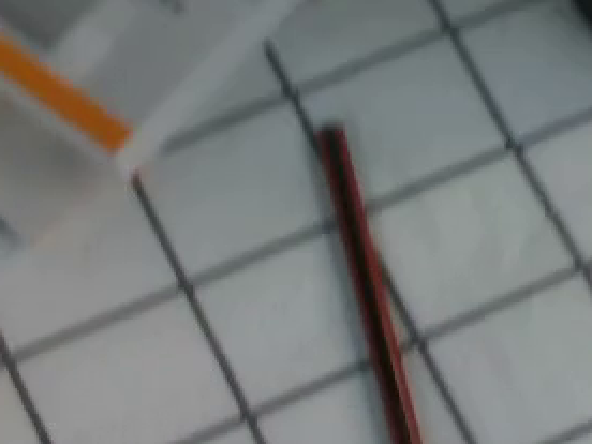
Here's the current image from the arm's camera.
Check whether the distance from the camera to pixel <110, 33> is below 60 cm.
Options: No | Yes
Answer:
Yes
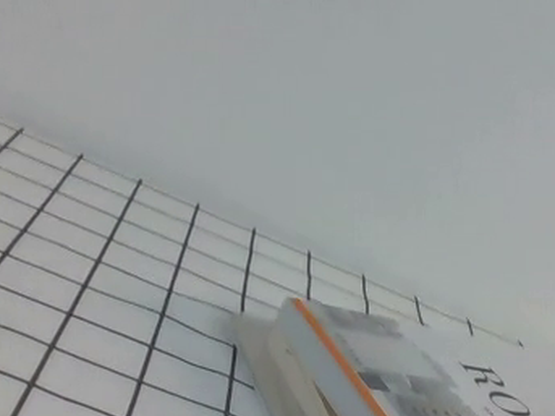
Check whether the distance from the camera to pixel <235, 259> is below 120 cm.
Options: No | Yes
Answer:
Yes
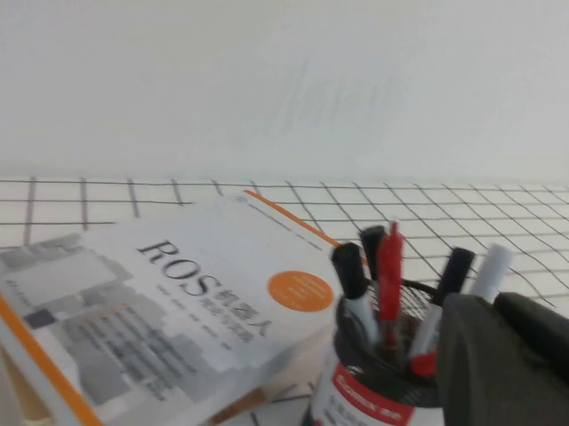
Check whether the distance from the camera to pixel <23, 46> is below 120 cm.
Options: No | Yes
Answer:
Yes
